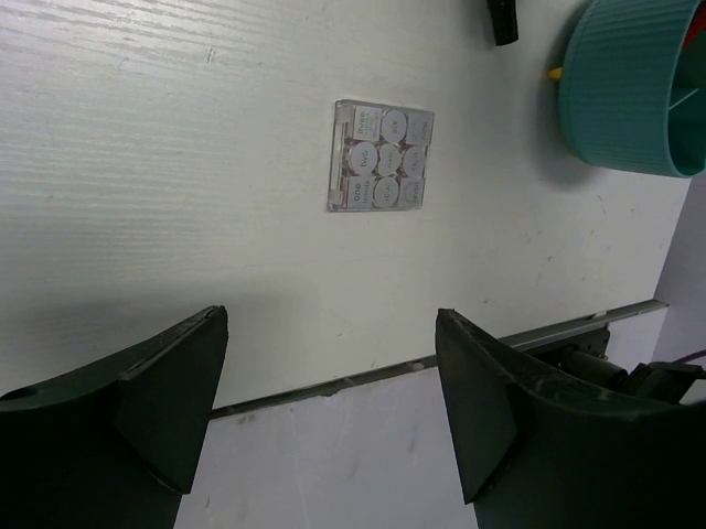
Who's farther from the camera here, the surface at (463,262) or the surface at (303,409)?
The surface at (463,262)
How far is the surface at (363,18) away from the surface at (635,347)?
Roughly 24.6 inches
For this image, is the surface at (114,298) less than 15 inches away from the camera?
Yes
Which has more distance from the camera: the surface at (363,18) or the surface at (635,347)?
The surface at (635,347)
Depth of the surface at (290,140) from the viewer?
Roughly 9.7 inches
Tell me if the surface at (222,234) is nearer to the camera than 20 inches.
Yes
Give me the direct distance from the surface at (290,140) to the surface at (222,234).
Roughly 2.6 inches
